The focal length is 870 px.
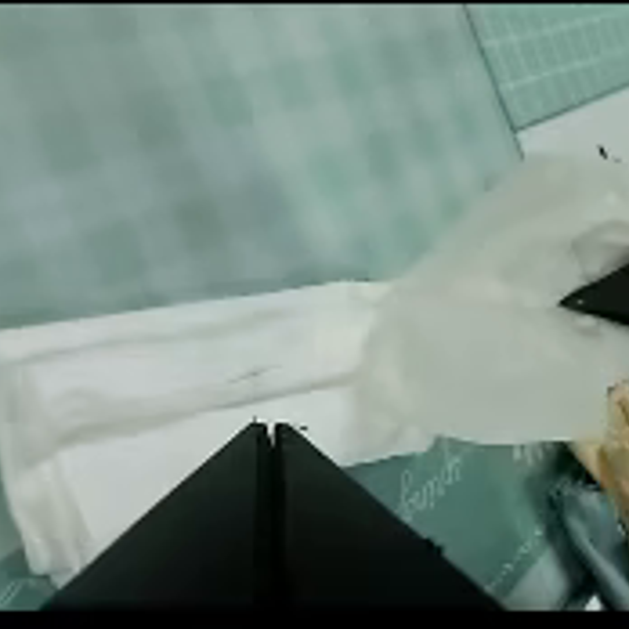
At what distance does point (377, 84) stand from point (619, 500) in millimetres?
454

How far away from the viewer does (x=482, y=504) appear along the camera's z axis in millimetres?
770

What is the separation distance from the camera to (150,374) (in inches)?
22.07

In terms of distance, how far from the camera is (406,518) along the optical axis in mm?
702

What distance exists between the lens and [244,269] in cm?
63.2

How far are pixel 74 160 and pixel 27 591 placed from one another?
0.265 meters

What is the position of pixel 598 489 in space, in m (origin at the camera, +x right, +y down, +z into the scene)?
(0.282, 0.175, 0.872)

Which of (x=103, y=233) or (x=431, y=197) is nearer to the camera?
(x=103, y=233)

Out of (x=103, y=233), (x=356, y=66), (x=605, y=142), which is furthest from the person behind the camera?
(x=605, y=142)

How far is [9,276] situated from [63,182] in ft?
0.245

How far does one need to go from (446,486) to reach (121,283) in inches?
13.51

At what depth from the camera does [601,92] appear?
1.095 meters

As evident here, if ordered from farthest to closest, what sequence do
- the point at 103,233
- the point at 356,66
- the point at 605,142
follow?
the point at 605,142, the point at 356,66, the point at 103,233

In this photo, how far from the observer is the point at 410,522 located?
0.704 metres

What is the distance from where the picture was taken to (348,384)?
2.246 feet

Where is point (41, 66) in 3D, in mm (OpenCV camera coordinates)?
(-174, -158, 549)

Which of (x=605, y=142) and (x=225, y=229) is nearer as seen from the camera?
(x=225, y=229)

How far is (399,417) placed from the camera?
69.0cm

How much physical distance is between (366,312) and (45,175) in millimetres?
289

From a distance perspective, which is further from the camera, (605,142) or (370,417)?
(605,142)

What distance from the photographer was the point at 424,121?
82.1 centimetres

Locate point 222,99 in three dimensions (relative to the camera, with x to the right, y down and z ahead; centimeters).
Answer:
(-6.9, -16.2, 65.3)

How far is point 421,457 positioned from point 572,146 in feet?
1.539
